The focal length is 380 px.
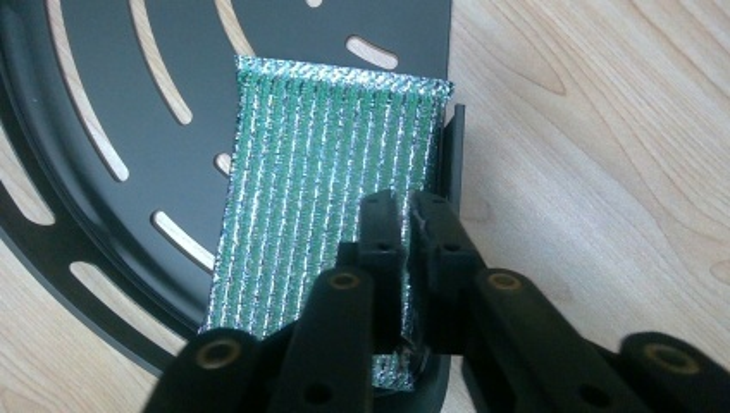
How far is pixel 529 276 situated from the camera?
166mm

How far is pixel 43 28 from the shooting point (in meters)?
0.18

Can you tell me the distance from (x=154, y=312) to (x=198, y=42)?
0.411 ft

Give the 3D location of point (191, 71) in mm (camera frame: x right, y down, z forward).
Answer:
(-81, -63, 174)

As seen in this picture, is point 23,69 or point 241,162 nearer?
point 241,162

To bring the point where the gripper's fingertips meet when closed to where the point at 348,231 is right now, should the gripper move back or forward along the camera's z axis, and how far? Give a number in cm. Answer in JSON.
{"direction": "forward", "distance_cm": 1.8}

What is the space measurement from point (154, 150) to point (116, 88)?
0.04 metres

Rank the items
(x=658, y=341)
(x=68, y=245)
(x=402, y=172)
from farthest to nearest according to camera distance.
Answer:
(x=68, y=245), (x=402, y=172), (x=658, y=341)

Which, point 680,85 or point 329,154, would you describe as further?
point 680,85

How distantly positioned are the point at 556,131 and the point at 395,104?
83 mm

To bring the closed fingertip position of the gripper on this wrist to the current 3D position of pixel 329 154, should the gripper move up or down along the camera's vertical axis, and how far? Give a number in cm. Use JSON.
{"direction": "up", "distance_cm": 2.5}

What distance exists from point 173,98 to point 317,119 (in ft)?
0.28

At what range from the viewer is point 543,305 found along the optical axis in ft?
0.21

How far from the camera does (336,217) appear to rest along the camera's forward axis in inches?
5.23

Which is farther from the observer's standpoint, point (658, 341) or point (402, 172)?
point (402, 172)

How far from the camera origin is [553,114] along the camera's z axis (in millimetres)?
166

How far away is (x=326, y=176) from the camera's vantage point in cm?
13.4

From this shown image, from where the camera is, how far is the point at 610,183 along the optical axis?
16.5cm

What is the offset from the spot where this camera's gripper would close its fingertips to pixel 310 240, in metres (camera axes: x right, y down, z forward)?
(-0.028, 0.006, 0.022)

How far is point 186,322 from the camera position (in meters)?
0.17

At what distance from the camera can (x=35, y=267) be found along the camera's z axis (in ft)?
0.45

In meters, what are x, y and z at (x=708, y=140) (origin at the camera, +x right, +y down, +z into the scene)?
(0.151, -0.029, 0.163)

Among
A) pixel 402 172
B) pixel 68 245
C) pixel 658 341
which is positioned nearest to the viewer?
pixel 658 341

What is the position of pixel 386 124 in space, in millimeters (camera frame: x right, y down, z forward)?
(8, -29, 131)

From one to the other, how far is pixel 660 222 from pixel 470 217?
8.3 centimetres

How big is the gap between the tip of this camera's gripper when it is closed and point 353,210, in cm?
2.3

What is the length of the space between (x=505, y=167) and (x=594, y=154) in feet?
0.13
